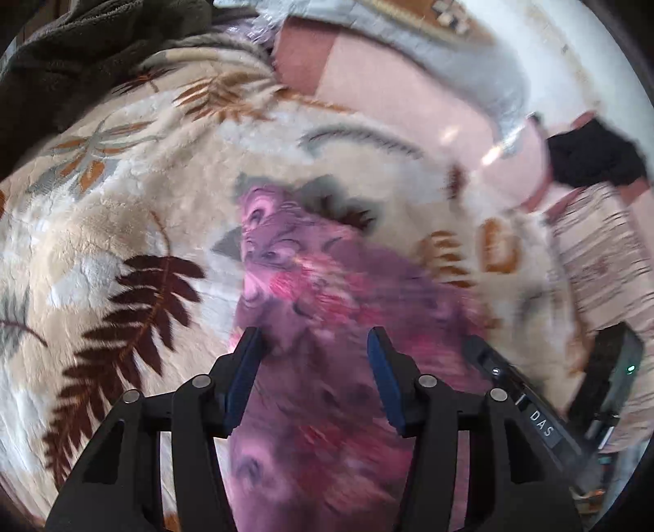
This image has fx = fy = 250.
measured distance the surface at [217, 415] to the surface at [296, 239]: 11 centimetres
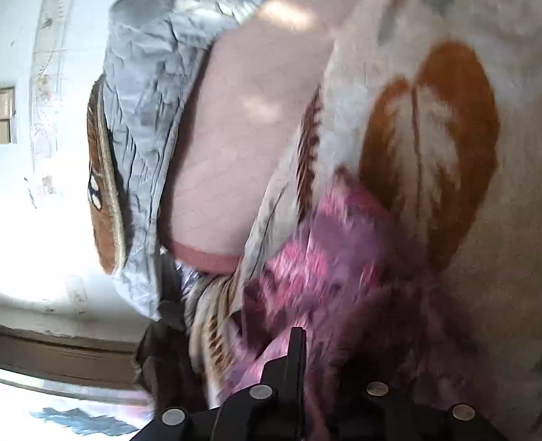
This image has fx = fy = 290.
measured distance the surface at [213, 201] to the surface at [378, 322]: 37 centimetres
